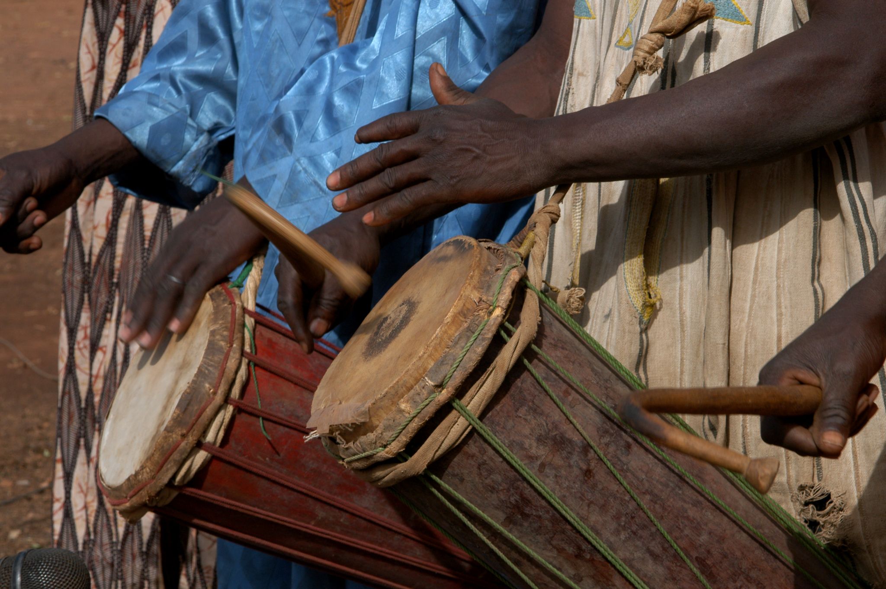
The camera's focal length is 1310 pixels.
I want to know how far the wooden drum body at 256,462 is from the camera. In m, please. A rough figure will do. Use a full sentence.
By my estimate, the wooden drum body at 256,462 is 1.3 meters from the camera.
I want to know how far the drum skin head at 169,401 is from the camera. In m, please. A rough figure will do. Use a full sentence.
By my estimate, the drum skin head at 169,401 is 1.3 meters from the camera.
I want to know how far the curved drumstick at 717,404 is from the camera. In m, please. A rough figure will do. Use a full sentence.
By my estimate, the curved drumstick at 717,404 is 1.0 meters from the camera.
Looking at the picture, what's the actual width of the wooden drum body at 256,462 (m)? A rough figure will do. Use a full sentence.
Width-wise, the wooden drum body at 256,462 comes in at 0.2 meters.
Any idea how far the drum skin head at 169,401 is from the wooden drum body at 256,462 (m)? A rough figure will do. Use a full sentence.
The segment joining the drum skin head at 169,401 and the wooden drum body at 256,462 has a length of 0.1 meters.
